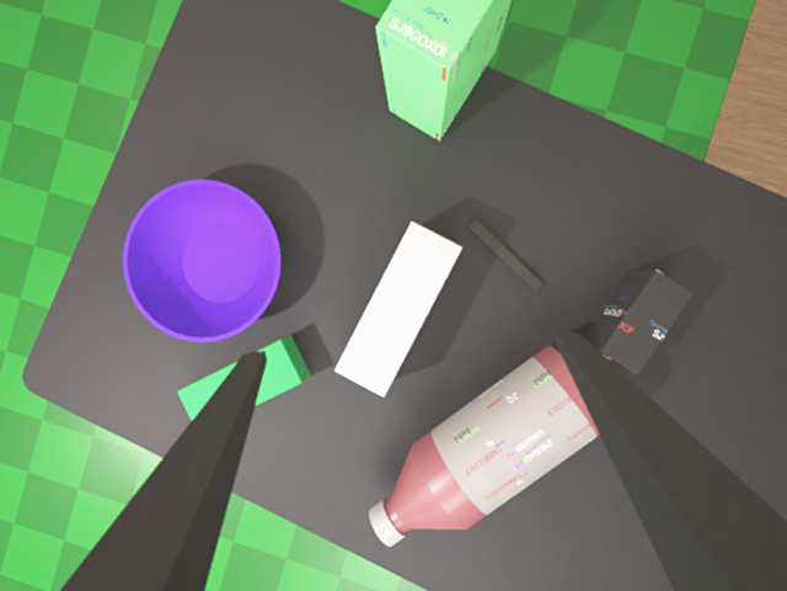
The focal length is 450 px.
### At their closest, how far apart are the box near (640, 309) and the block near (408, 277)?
4.7 inches

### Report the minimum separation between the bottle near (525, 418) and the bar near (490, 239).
1.7 inches

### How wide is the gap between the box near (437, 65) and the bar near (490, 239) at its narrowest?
2.8 inches

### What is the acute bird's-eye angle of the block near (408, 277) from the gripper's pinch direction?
59°

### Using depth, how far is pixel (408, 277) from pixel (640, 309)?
6.4 inches

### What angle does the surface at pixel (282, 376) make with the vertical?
90°

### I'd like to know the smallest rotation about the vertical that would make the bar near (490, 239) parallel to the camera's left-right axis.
45°

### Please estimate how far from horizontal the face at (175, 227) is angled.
46°

